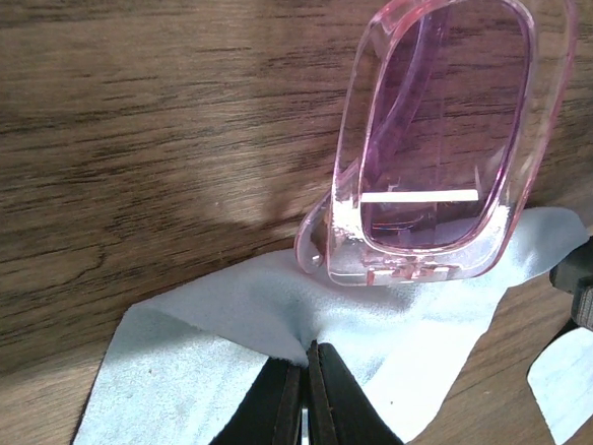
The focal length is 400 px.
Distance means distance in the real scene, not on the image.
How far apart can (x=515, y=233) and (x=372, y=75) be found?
0.09 metres

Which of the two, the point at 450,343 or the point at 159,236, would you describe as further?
the point at 450,343

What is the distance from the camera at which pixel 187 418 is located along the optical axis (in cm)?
10.7

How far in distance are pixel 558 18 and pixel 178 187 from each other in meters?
0.08

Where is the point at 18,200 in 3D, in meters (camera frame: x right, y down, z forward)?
(-0.049, -0.004, 0.070)

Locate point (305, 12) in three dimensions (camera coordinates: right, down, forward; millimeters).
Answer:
(2, -42, 79)

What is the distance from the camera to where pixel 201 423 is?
110 mm

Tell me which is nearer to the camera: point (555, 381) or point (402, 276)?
point (402, 276)

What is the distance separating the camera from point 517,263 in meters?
0.14

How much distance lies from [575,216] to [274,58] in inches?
4.99

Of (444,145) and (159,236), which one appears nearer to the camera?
(159,236)

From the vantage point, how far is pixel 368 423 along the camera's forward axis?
0.06 meters

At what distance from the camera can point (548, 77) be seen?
0.248 feet

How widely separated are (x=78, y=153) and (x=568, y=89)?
0.14 m

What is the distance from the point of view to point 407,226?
0.330ft

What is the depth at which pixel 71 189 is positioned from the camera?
0.239 ft

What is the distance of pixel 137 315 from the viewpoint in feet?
0.29

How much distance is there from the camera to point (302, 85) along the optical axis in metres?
0.09

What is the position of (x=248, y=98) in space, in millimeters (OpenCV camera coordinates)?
(-10, -25, 81)

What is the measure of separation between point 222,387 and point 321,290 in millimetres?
38

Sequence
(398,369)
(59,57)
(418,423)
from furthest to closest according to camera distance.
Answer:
(418,423)
(398,369)
(59,57)

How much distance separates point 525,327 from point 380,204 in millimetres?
128

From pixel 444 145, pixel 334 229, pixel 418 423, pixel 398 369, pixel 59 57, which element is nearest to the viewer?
pixel 59 57
